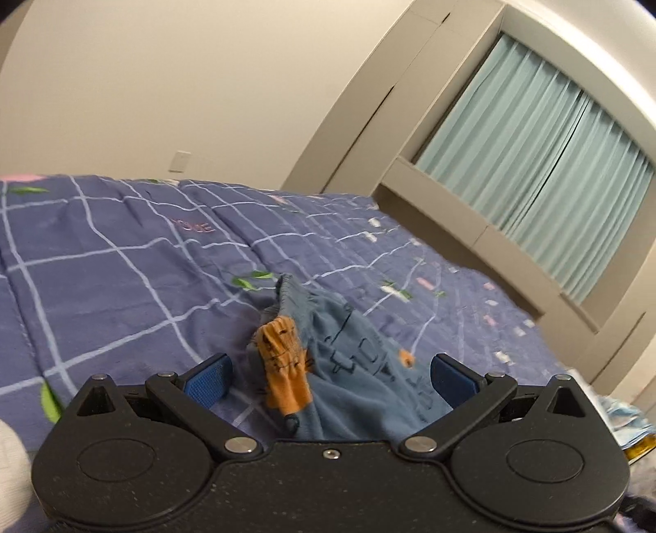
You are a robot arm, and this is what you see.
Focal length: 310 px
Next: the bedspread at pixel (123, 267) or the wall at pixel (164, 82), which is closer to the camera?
The bedspread
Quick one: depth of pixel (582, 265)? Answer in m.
1.826 m
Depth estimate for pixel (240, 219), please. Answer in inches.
12.6 in
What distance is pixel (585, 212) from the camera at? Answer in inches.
68.6 in
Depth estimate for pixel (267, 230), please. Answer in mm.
336 mm
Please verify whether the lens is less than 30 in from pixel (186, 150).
No
